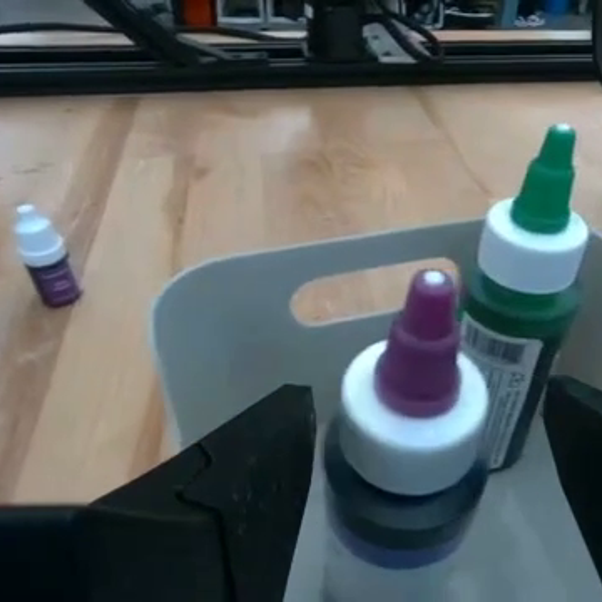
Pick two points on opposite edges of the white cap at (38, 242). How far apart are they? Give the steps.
True size ≈ 2.7 cm
Edge pixels: (20, 205), (49, 264)
Size in the image = sqrt((49 - 20)^2 + (264 - 205)^2) = 66 px
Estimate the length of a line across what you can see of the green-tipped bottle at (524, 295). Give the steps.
True size ≈ 2.9 cm
Edge pixels: (469, 279), (573, 311)
Size in the image = sqrt((573 - 469)^2 + (311 - 279)^2) = 109 px
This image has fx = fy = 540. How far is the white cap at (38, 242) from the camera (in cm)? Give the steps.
Distance from the camera = focal length * true size / size in the image = 540 * 2.7 / 66 = 22.1 cm
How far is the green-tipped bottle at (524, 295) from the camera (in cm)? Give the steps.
Distance from the camera = focal length * true size / size in the image = 540 * 2.9 / 109 = 14.4 cm
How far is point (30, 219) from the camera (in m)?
0.232
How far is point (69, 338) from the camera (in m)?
0.239
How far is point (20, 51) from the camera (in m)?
0.471
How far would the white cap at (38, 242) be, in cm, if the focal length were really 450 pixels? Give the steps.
Distance from the camera = focal length * true size / size in the image = 450 * 2.7 / 66 = 18.4 cm
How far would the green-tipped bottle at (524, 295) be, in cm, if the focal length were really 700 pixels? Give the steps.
Distance from the camera = focal length * true size / size in the image = 700 * 2.9 / 109 = 18.6 cm
